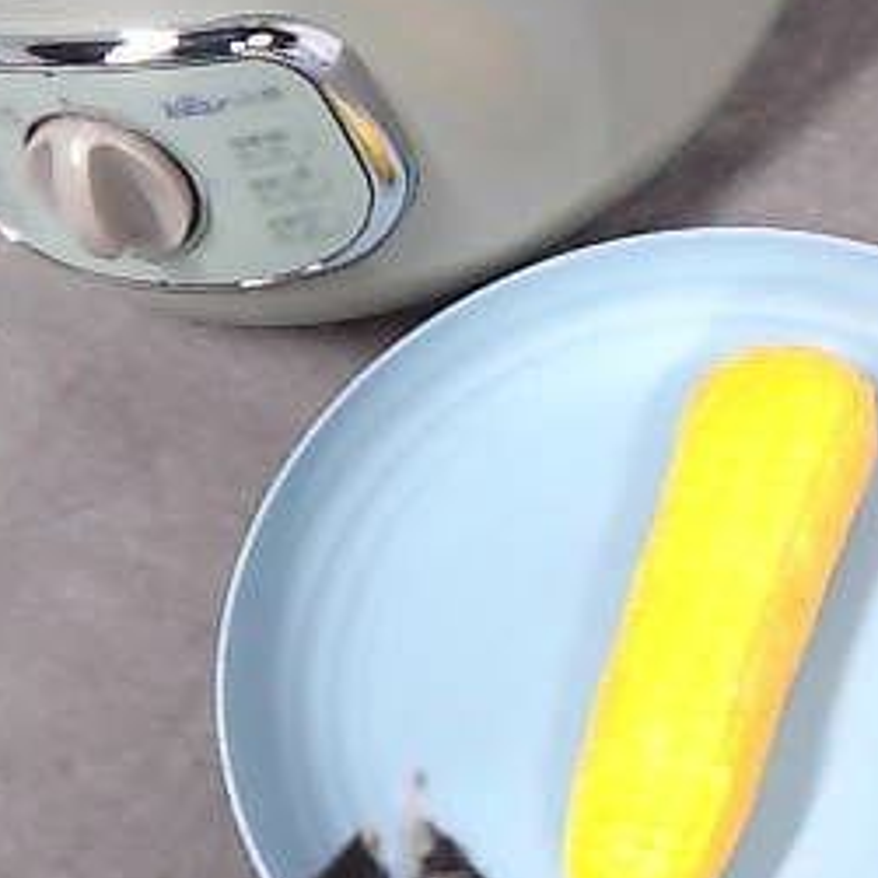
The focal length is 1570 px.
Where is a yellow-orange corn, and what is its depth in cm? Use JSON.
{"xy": [774, 456], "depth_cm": 32.0}
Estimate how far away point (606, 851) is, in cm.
30.3
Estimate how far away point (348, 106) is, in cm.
32.8
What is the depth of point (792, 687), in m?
0.334
